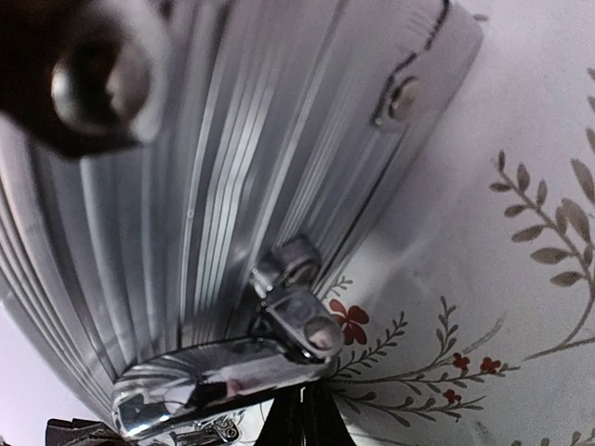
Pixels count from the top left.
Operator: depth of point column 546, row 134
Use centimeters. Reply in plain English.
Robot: Looking through the camera, point column 546, row 134 is about 3.5 centimeters away.
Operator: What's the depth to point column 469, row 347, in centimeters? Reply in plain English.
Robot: From the viewpoint of this photo, point column 469, row 347 is 5.1 centimeters away.
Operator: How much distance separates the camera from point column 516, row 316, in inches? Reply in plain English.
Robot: Point column 516, row 316 lies at roughly 1.7 inches from the camera.
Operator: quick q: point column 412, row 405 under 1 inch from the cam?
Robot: no
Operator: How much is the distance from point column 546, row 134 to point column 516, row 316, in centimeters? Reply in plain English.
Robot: From point column 546, row 134 to point column 516, row 316 it is 3.0 centimeters.
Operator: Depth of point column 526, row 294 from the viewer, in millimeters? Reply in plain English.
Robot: Looking through the camera, point column 526, row 294 is about 42 millimeters away.
